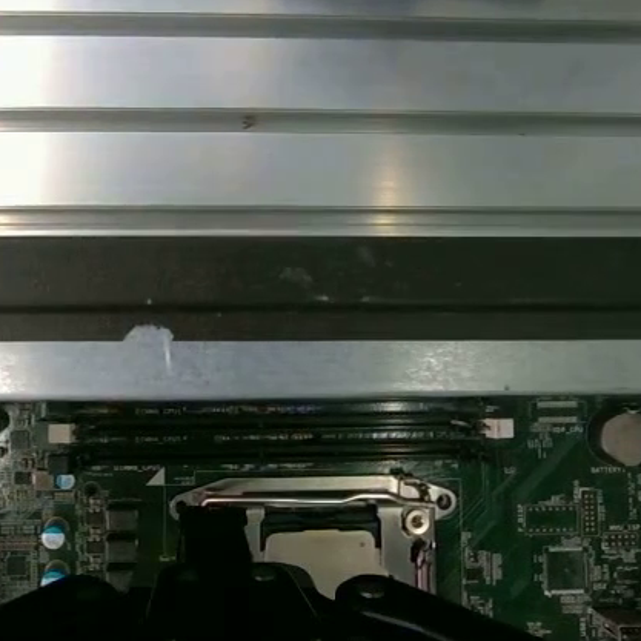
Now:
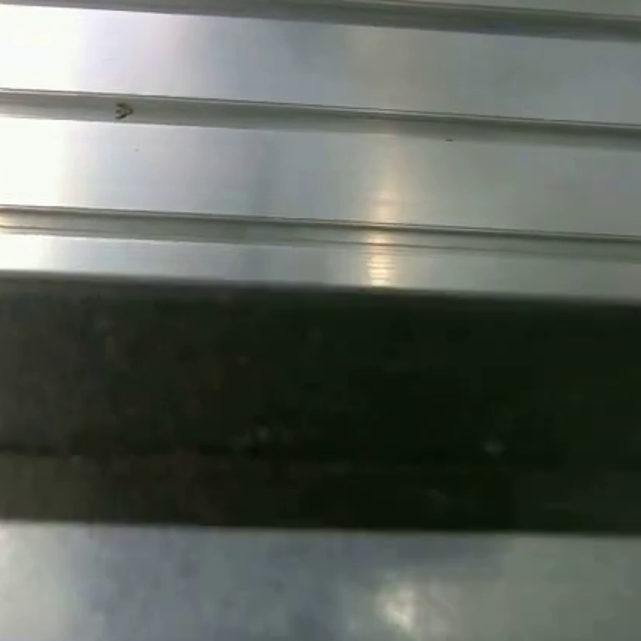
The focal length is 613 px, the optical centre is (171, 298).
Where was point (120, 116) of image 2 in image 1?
[246, 126]
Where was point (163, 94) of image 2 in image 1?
[286, 107]
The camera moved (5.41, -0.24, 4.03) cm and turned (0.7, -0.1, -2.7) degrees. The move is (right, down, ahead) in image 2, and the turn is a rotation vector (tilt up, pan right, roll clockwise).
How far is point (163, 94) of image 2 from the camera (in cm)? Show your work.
In image 1: (286, 107)
Lens distortion: small
With the camera's turn undone = (286, 107) rotated by (-0.7, 0.1, 2.7) degrees = (295, 121)
Parallax in x = 295 - 163 = 132 px
Pixels from centre = 295 - 171 = 124 px
Depth = (focal length * move right - pixels from centre * move ahead) / parallax = (613 * 5.41 - 124 * 4.03) / 132 = (3316.33 - 499.72) / 132 = 2816.61 / 132 = 21.3 cm
